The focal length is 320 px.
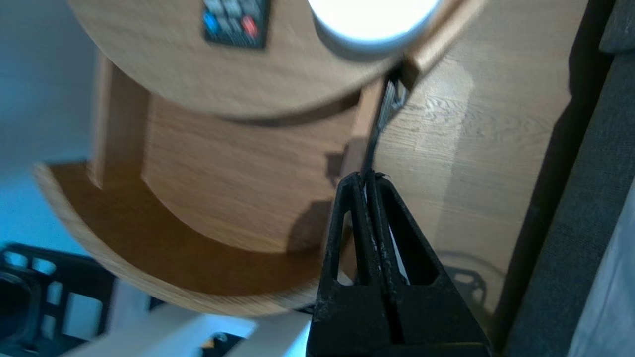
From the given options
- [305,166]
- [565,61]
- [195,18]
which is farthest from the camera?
[565,61]

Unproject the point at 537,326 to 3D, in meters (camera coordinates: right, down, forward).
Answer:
(0.432, 0.290, 0.623)

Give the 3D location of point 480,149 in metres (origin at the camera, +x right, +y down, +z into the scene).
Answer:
(0.404, -0.075, 0.794)

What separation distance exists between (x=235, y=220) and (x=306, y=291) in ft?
0.536

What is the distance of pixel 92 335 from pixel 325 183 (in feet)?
1.322

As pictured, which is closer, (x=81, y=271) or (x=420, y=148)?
(x=81, y=271)

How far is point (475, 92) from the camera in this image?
778 mm

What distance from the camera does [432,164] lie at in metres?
0.827

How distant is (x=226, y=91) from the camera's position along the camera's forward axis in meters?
0.262

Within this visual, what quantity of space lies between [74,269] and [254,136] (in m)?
0.337

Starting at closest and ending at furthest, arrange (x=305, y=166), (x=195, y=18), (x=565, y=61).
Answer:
1. (x=195, y=18)
2. (x=305, y=166)
3. (x=565, y=61)

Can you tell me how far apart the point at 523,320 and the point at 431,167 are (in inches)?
15.65

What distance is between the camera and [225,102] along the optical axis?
0.869ft

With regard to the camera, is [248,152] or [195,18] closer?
[195,18]

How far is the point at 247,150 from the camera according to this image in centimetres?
37.0

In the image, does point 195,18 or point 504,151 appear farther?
point 504,151

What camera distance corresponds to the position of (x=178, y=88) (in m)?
0.269

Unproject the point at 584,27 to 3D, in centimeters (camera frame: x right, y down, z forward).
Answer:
(59.3, -34.0, 70.4)

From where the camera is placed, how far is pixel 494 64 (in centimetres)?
75.8

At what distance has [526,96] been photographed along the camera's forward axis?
752 mm

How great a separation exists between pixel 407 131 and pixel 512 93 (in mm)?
258

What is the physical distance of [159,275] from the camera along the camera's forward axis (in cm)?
30.6

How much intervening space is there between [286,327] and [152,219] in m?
0.198
